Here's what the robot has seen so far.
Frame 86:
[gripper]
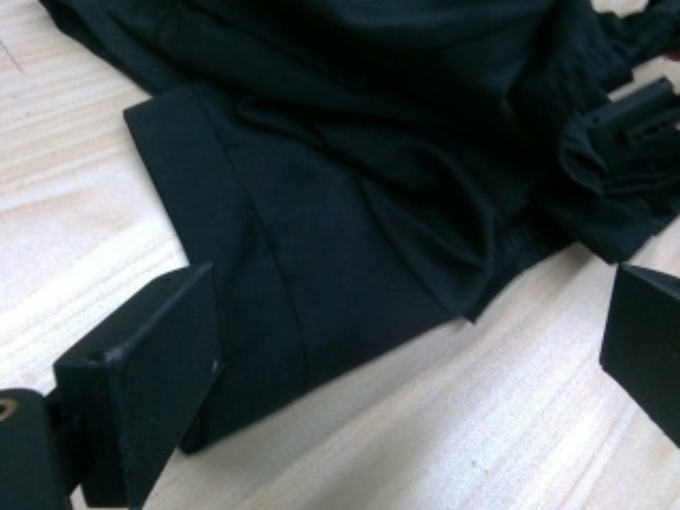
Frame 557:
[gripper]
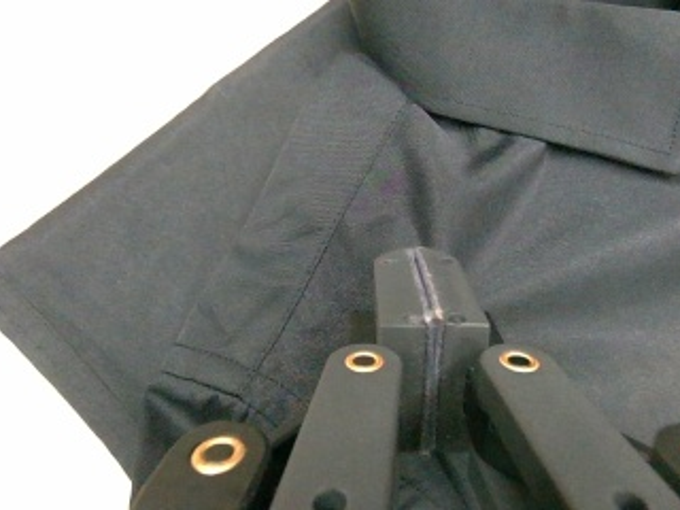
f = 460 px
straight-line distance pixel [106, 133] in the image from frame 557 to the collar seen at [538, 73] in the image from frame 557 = 17.4 cm.
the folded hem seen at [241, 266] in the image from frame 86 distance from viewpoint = 15.4 cm.
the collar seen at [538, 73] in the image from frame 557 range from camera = 18.3 cm.
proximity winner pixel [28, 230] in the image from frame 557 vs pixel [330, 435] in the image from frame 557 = Pixel [330, 435] in the image from frame 557.
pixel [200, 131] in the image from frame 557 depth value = 18.5 cm.
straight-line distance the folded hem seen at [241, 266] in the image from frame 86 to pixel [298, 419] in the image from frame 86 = 5.2 cm.
